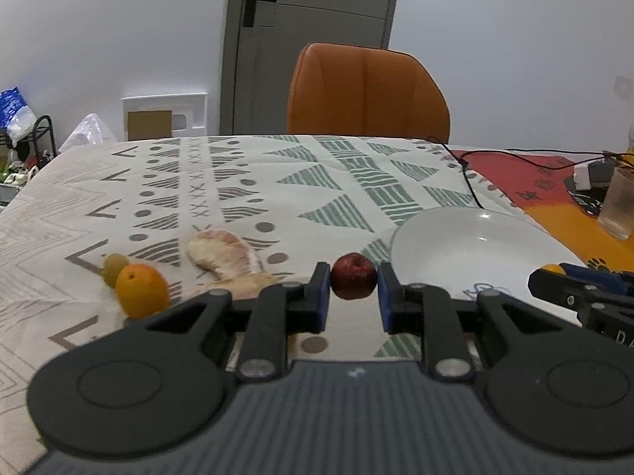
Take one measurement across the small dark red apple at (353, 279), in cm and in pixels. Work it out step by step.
Actual size ~ 2.0 cm
Endpoints: (353, 252), (353, 299)
Size in pixels = 299 - 252 = 47 px
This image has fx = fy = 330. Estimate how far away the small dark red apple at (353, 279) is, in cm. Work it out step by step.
Depth = focal length * actual size / size in pixels = 330 * 2.0 / 47 = 14.0 cm
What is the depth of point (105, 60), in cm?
119.2
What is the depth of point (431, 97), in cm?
88.3
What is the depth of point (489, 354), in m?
0.077
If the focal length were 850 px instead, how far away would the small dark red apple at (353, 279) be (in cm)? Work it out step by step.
Depth = focal length * actual size / size in pixels = 850 * 2.0 / 47 = 36.2 cm
